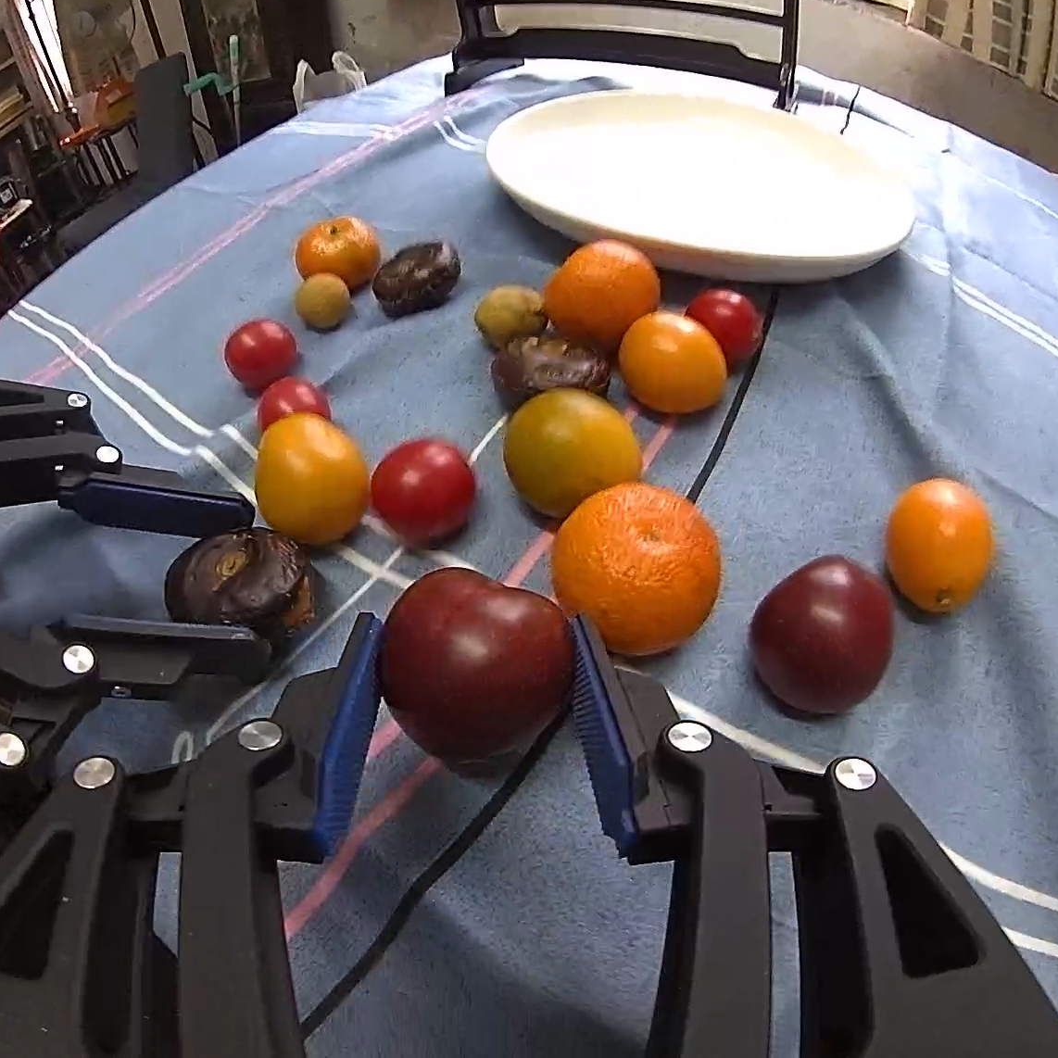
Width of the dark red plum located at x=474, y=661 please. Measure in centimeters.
3.9 cm
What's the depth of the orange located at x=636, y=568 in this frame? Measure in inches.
4.9 in
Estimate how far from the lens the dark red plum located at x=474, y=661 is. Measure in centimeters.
10.2 cm
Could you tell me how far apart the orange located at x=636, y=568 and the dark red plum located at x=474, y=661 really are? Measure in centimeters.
4.6 cm
